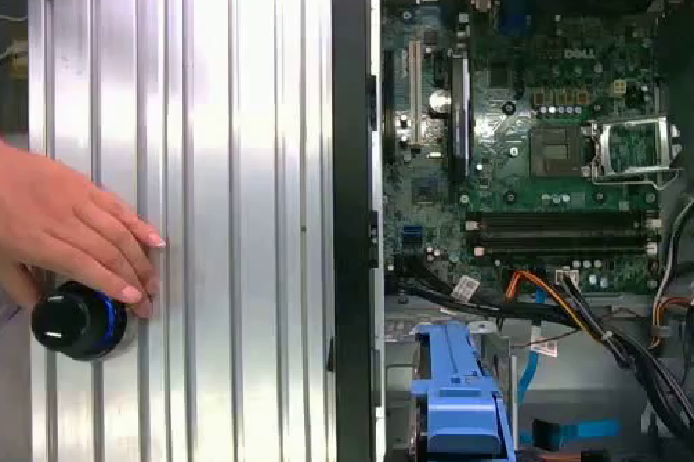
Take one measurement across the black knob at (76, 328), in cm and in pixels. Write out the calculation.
Real span: about 5.2 cm
Edges: (65, 354), (93, 291)
Apparent span = sqrt((93 - 65)^2 + (354 - 291)^2) = 69 px
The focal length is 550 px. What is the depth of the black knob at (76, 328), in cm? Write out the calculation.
Depth = focal length * real span / apparent span = 550 * 5.2 / 69 = 41.4 cm
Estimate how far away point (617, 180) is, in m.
0.46
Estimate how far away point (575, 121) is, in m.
0.46
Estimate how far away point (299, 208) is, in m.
0.47
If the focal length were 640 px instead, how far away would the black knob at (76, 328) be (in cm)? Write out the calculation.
Depth = focal length * real span / apparent span = 640 * 5.2 / 69 = 48.2 cm
